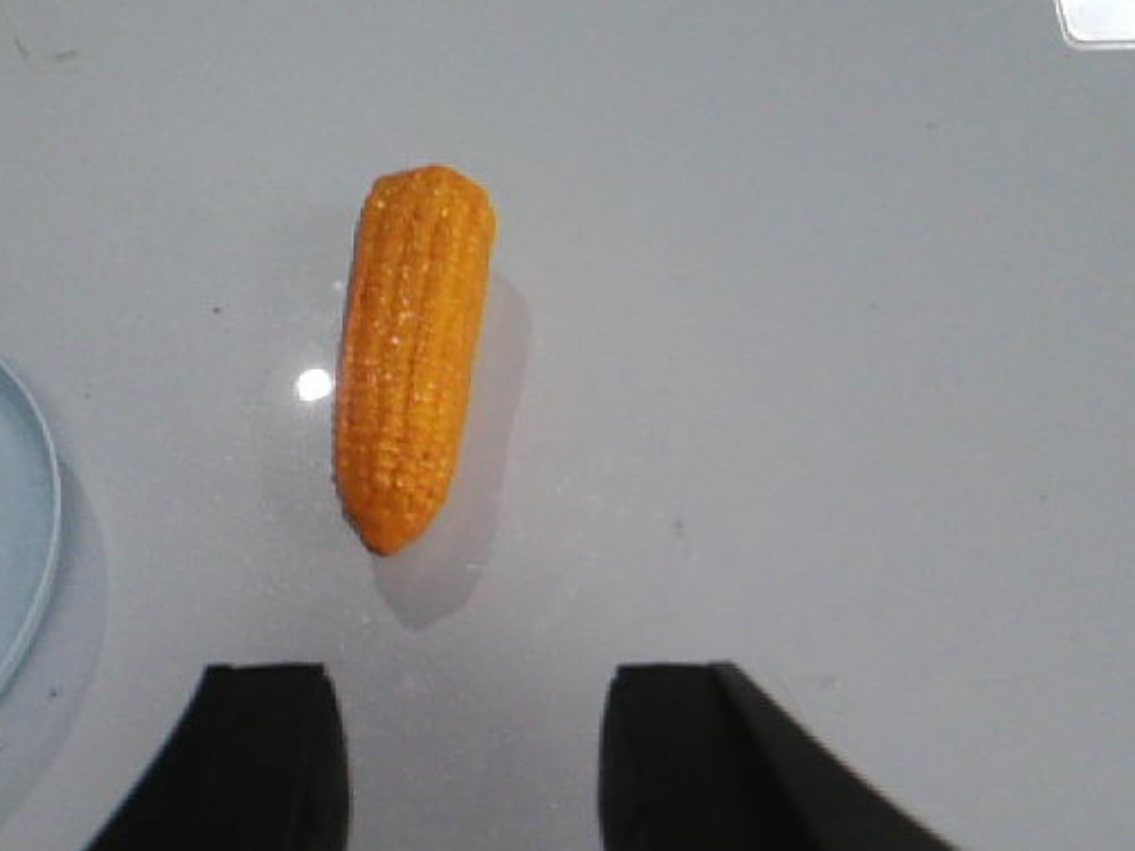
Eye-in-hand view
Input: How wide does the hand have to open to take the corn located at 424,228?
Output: ~4.1 cm.
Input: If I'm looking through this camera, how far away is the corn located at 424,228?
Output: ~35.9 cm.
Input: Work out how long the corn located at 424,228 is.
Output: ~13.1 cm.
